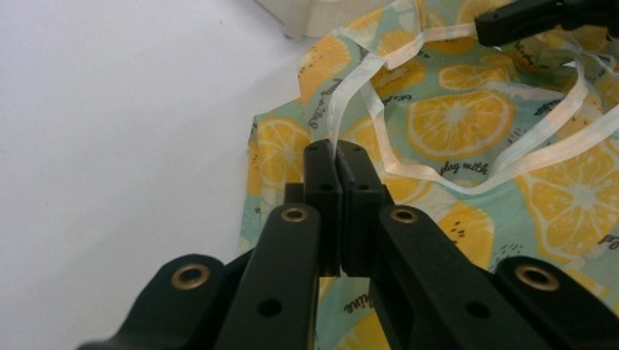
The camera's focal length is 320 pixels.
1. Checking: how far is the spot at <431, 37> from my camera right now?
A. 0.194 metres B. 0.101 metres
A
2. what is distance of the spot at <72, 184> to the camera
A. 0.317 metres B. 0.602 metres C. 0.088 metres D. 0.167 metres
D
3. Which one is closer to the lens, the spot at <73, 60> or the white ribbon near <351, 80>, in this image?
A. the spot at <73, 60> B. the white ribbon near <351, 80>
B
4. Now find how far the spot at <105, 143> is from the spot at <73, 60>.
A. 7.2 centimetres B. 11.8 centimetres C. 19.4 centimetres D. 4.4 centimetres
A
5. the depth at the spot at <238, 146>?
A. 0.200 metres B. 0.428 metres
A
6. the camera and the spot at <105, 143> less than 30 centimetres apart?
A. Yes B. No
A
